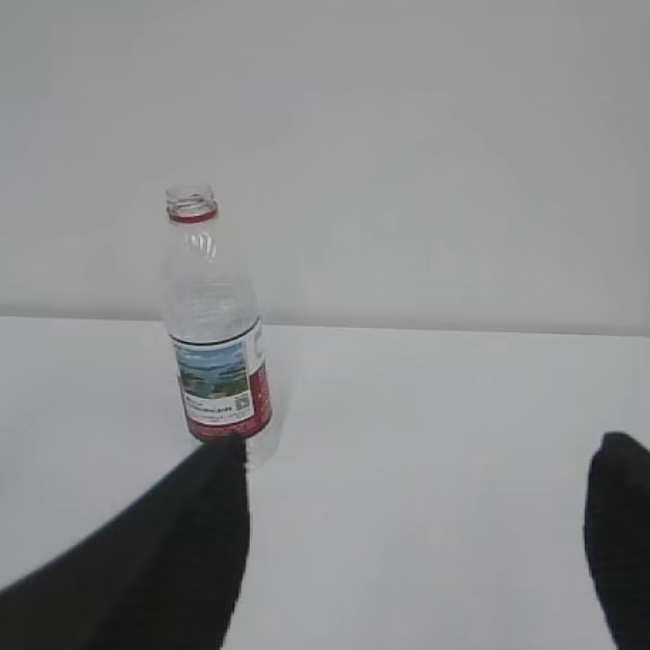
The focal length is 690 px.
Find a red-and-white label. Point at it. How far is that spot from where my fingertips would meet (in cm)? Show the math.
Where the fingertips would meet: pixel (412, 460), depth ≈ 12.1 cm
Red-and-white label: pixel (222, 375), depth ≈ 48.0 cm
Forward = object depth - fingertip depth = 48.0 - 12.1 = 35.9 cm
Right of the fingertips ≈ -13.4 cm
Down from the fingertips ≈ 1.7 cm
Straight-line distance = sqrt(forward^2 + right^2 + down^2) = sqrt(35.9^2 + (-13.4)^2 + 1.7^2) = 38.4 cm
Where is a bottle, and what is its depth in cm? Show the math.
Location: (212, 318)
Edges: (170, 335), (260, 316)
Span in pixels = sqrt((260 - 170)^2 + (335 - 316)^2) = 92 px
Physical span ≈ 6.0 cm
Distance from the camera = focal length * physical span / span in pixels = 690 * 6.0 / 92 = 45.0 cm
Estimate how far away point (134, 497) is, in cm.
51.4
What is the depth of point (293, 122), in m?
0.619
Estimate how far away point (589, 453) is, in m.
0.554
